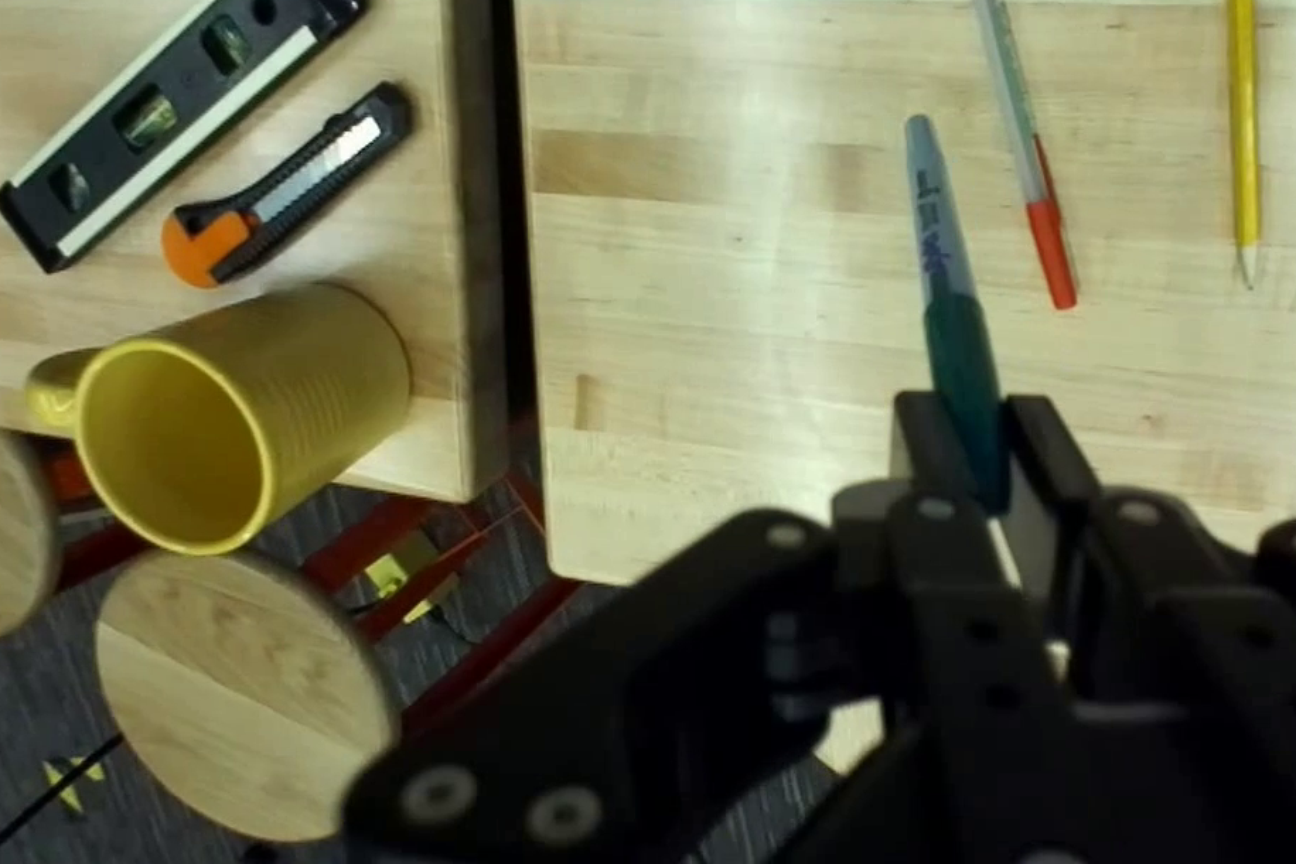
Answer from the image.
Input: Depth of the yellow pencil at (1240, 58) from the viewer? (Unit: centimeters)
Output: 34.9cm.
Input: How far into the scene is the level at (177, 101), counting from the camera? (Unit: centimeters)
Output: 43.4cm.
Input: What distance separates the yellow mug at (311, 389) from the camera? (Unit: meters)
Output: 0.405m.
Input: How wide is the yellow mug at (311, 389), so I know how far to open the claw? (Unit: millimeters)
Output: 87mm.
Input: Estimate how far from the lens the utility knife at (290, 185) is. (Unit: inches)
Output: 17.4in.
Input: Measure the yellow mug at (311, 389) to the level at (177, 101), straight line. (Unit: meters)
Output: 0.142m.
